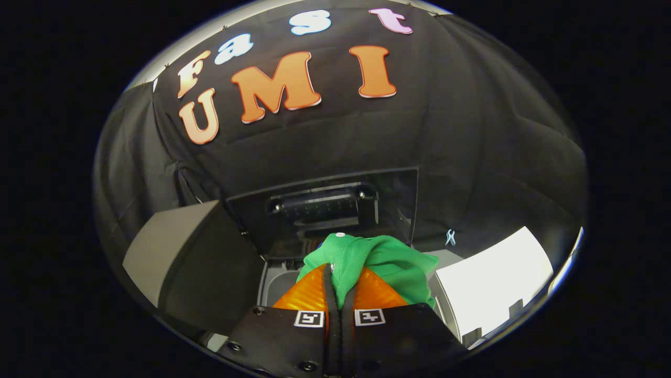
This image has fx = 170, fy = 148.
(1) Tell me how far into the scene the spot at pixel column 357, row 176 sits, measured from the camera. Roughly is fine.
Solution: Depth: 30 centimetres.
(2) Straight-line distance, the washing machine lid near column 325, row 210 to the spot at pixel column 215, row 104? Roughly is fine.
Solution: My estimate is 88 centimetres.
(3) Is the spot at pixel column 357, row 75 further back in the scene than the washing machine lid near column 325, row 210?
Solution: yes
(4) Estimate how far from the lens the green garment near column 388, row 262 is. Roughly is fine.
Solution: Close to 13 centimetres.
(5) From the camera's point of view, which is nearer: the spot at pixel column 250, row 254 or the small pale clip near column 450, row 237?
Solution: Closer: the spot at pixel column 250, row 254
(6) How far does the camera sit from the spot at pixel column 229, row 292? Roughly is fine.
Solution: About 24 centimetres.
